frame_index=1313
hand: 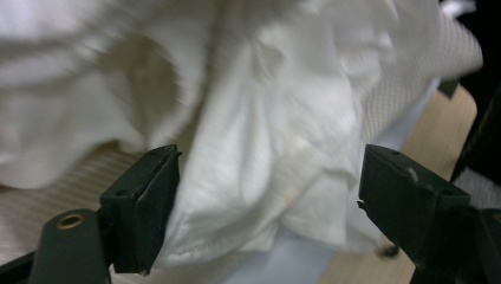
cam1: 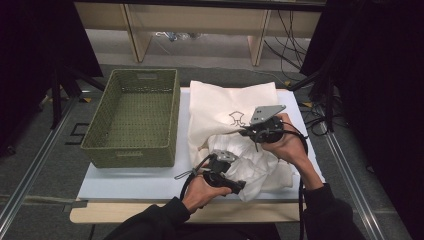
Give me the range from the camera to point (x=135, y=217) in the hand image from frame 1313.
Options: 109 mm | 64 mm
64 mm
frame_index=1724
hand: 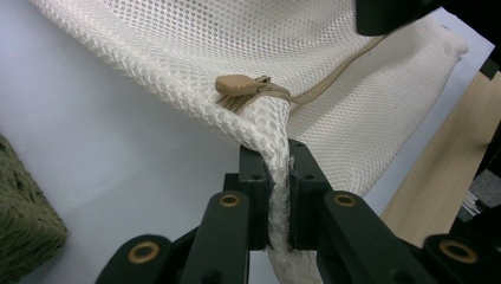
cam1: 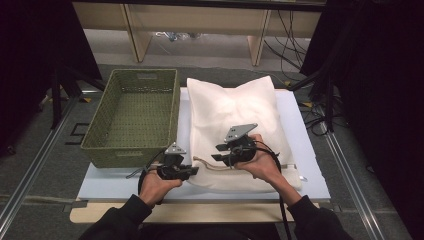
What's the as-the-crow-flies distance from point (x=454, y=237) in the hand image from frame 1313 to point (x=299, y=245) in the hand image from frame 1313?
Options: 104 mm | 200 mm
104 mm
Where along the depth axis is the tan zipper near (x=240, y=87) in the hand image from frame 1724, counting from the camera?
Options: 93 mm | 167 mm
93 mm
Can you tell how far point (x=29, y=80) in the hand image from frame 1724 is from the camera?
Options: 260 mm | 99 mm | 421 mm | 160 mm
160 mm
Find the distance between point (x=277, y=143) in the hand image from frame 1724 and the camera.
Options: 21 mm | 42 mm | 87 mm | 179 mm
87 mm
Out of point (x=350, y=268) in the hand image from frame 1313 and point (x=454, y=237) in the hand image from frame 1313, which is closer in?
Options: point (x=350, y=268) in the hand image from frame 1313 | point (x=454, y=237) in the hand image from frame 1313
point (x=454, y=237) in the hand image from frame 1313
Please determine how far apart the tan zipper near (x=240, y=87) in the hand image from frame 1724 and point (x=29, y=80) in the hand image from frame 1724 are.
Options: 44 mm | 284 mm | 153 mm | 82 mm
153 mm
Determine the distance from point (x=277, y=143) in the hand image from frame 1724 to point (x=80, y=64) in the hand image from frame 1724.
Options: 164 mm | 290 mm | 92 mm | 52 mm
164 mm
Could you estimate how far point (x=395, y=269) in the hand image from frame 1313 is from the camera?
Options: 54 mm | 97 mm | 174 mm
174 mm
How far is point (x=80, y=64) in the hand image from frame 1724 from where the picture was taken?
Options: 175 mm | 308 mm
175 mm
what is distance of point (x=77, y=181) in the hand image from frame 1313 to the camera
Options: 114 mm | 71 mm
114 mm
